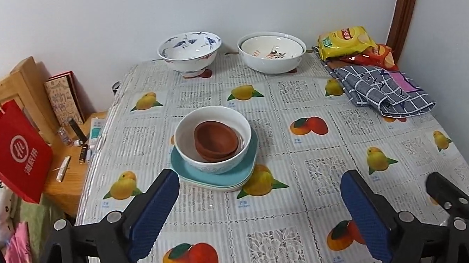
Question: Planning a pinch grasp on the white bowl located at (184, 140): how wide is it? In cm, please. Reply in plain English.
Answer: The estimated width of the white bowl located at (184, 140) is 12.1cm.

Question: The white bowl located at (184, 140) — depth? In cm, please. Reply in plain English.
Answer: In this image, the depth of the white bowl located at (184, 140) is roughly 32.9cm.

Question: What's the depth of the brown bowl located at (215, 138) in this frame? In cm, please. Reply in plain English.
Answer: The estimated depth of the brown bowl located at (215, 138) from the camera is 34.4cm.

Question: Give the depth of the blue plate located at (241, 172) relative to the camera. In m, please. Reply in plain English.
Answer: The blue plate located at (241, 172) has a depth from the camera of 0.328m.

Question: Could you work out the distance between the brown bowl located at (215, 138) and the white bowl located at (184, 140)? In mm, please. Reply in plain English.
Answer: The brown bowl located at (215, 138) and the white bowl located at (184, 140) are 51mm apart.

